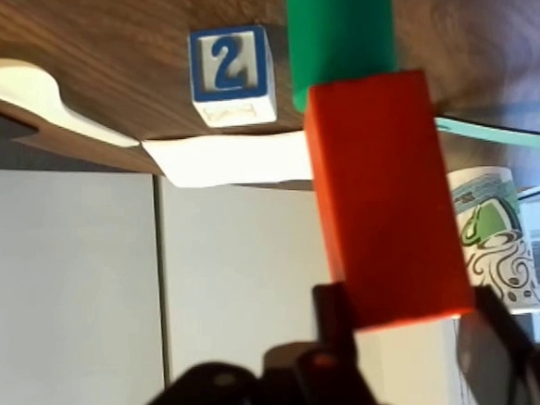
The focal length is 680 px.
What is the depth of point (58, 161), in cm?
151.6
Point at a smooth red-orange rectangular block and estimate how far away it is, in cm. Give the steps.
Location: (383, 196)
Edges: (358, 80), (409, 321)
Size in the image = √((409 - 358)² + (321 - 80)²) = 246 px
Real size ≈ 5.9 cm
Depth = focal length × real size / size in the image = 680 × 5.9 / 246 = 16.3 cm
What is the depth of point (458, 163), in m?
0.518
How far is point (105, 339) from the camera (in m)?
1.680
